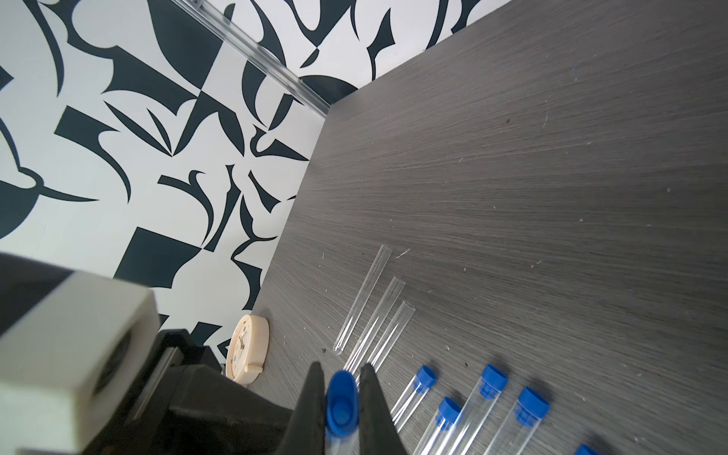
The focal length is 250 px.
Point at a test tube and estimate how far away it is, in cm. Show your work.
Pixel: (375, 270)
Opposite edges: (335, 353), (387, 247)
Size in the image = sqrt((387 - 335)^2 + (353 - 247)^2) = 118 px
Actual size: about 15.7 cm
Depth = focal length * actual size / size in the image = 250 * 15.7 / 118 = 33.3 cm
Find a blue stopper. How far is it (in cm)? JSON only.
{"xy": [342, 395], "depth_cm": 7.5}
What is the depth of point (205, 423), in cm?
11.4
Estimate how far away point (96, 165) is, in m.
0.51
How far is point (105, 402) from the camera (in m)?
0.07
